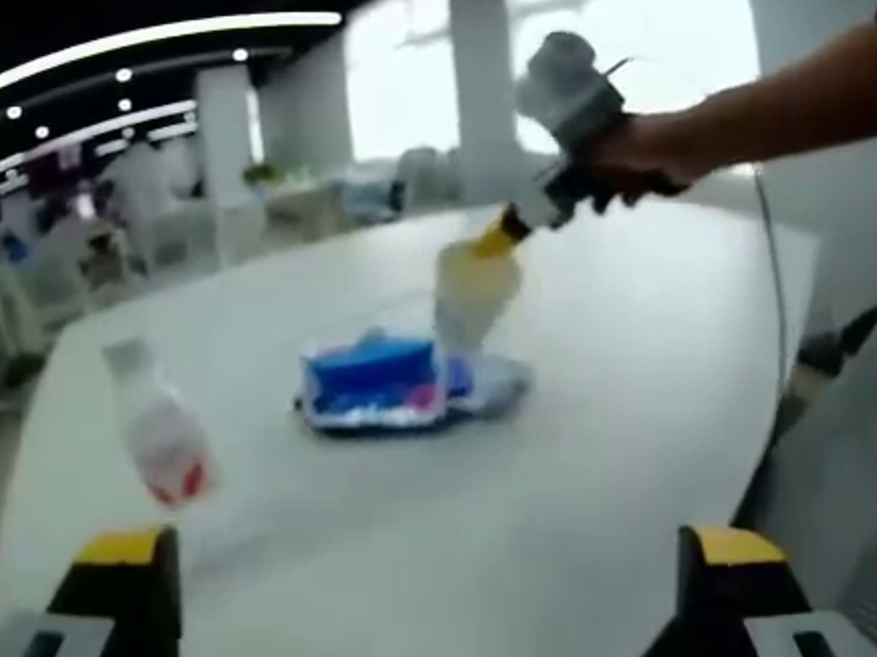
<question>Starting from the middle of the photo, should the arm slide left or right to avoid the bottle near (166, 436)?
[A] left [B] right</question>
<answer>[B] right</answer>
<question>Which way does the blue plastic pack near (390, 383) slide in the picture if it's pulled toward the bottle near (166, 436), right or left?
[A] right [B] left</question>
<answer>[B] left</answer>
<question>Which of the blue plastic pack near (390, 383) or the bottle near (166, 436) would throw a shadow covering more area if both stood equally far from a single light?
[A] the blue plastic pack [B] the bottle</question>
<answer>[A] the blue plastic pack</answer>
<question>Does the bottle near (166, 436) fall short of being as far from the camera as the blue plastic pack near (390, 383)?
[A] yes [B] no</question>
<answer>[A] yes</answer>
